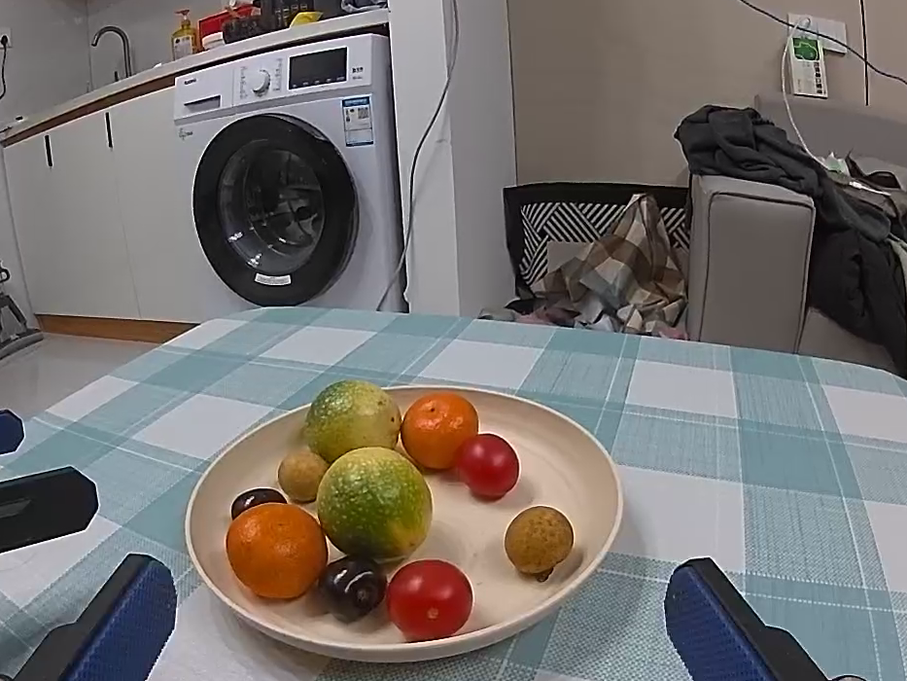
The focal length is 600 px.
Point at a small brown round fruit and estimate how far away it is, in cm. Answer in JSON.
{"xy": [540, 536], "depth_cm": 22.7}
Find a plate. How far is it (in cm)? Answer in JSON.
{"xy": [568, 475], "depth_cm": 29.1}
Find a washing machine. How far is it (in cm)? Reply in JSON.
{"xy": [287, 150], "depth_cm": 127.1}
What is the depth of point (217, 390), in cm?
43.7
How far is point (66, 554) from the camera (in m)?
0.266
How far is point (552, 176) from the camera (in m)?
1.605
